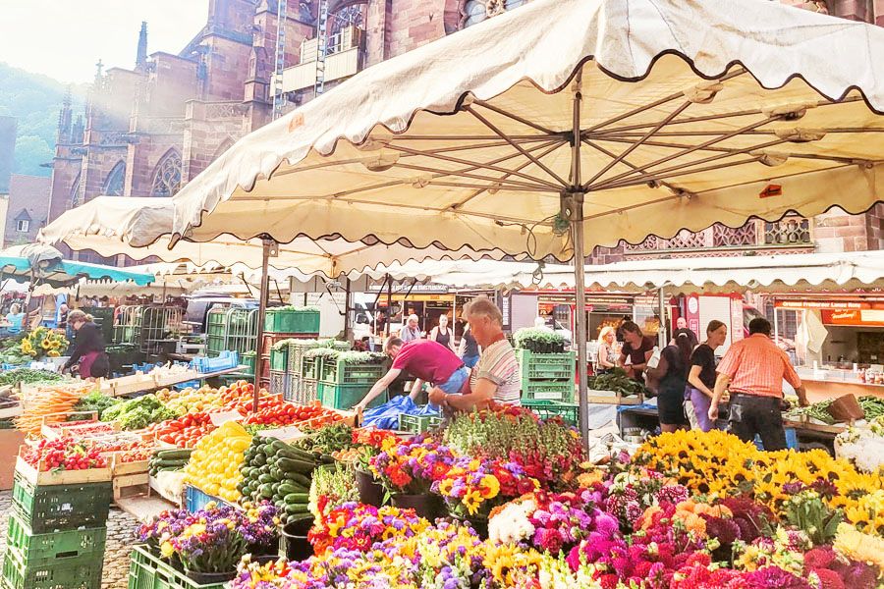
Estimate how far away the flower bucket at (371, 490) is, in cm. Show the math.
Opposite edges: (369, 471), (369, 505)
Actual span ≈ 17.8 cm
Span in pixels = 505 - 471 = 34 px
Focal length ≈ 560 px
Depth = focal length * actual span / span in pixels = 560 * 17.8 / 34 = 293.2 cm
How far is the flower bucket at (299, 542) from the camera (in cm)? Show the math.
Opposite edges: (298, 519), (298, 561)
Actual span ≈ 23.5 cm
Span in pixels = 561 - 519 = 42 px
Depth = focal length * actual span / span in pixels = 560 * 23.5 / 42 = 313.3 cm
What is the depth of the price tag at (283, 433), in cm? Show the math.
Opposite edges: (258, 434), (301, 431)
Actual span ≈ 33.4 cm
Span in pixels = sqrt((301 - 258)^2 + (434 - 431)^2) = 43 px
Depth = focal length * actual span / span in pixels = 560 * 33.4 / 43 = 435.0 cm
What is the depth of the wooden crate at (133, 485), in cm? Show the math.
Opposite edges: (113, 489), (149, 484)
Actual span ≈ 30.7 cm
Span in pixels = sqrt((149 - 113)^2 + (489 - 484)^2) = 36 px
Depth = focal length * actual span / span in pixels = 560 * 30.7 / 36 = 477.6 cm
